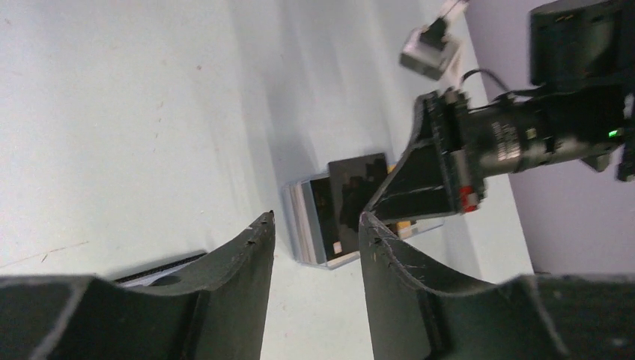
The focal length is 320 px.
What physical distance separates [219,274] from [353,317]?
1.157ft

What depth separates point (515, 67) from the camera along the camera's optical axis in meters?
0.659

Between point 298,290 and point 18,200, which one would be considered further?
point 298,290

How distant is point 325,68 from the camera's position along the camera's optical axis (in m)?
0.428

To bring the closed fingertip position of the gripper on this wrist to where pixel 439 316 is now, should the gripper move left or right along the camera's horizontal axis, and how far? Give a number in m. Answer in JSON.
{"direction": "right", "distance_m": 0.021}

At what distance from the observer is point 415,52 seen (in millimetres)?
273

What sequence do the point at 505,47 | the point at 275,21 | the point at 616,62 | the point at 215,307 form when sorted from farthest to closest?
the point at 505,47, the point at 275,21, the point at 616,62, the point at 215,307

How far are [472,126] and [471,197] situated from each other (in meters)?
0.055

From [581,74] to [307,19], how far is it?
1.038ft

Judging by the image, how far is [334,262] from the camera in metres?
0.325

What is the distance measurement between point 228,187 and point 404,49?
213mm

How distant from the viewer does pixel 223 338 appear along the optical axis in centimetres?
7.2

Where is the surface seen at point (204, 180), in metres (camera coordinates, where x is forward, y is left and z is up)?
(0.317, 0.114, 0.000)

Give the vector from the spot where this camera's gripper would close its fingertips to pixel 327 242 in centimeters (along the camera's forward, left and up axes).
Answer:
(17.2, -0.9, -4.3)

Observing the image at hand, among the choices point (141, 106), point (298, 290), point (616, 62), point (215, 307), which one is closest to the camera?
point (215, 307)

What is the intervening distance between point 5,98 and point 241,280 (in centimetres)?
28.2

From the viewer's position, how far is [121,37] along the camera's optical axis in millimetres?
294

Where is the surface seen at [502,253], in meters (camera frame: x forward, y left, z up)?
(0.613, -0.351, -0.139)

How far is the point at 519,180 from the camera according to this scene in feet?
2.284

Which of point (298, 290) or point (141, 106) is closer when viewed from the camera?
point (141, 106)

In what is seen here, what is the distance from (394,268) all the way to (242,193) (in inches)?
10.74

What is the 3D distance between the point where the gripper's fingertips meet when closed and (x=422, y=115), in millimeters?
160

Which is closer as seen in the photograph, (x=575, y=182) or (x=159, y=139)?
(x=159, y=139)

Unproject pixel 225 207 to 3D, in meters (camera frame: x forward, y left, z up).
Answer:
(0.326, 0.095, -0.027)

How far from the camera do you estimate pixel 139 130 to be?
0.291 metres

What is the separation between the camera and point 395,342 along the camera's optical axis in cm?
8.0

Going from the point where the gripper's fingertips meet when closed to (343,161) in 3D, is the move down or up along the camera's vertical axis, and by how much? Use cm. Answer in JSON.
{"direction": "up", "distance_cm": 3.8}
